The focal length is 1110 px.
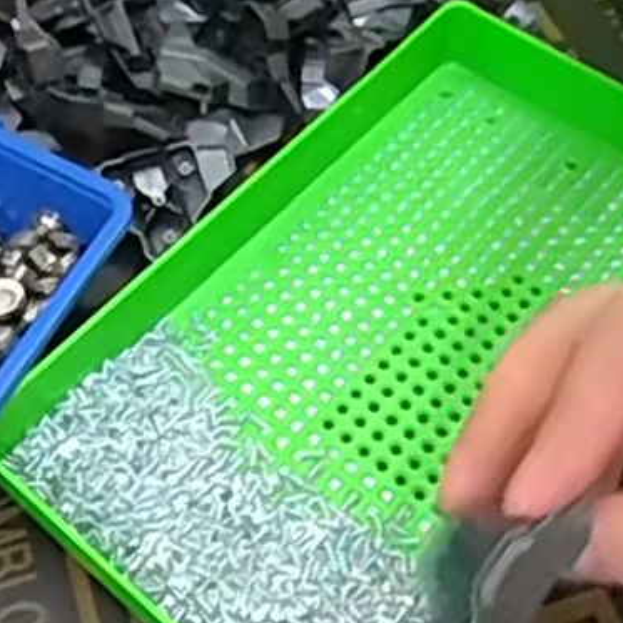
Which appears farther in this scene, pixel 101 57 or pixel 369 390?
pixel 101 57

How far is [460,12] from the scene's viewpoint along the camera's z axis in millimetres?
411

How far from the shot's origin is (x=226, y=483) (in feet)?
1.088

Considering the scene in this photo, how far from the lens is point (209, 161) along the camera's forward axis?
0.401 m

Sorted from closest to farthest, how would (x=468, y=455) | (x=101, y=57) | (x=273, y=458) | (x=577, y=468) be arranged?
(x=577, y=468), (x=468, y=455), (x=273, y=458), (x=101, y=57)

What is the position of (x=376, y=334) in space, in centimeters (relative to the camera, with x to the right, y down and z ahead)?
(2.1, 0.7, 36.6)

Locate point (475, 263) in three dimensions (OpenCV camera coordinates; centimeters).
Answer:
(5.6, -1.7, 38.2)

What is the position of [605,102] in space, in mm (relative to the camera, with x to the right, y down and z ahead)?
(104, -74, 396)

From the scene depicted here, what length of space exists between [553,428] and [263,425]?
0.135 meters

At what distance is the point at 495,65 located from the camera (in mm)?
416

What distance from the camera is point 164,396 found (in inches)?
13.64

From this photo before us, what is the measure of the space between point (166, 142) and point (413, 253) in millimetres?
97

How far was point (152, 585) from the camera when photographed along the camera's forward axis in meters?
0.311

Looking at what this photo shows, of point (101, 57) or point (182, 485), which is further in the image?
point (101, 57)

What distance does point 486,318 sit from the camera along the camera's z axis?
371 mm

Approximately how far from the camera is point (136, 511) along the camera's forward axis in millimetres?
323

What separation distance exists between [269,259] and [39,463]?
0.349ft

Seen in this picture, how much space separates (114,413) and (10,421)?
32 millimetres

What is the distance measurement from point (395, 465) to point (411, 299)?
0.061 meters

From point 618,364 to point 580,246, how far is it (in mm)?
171

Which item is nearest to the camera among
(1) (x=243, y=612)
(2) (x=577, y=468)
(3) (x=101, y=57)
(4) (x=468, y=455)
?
(2) (x=577, y=468)

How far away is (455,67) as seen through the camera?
429mm

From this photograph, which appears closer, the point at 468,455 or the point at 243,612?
the point at 468,455
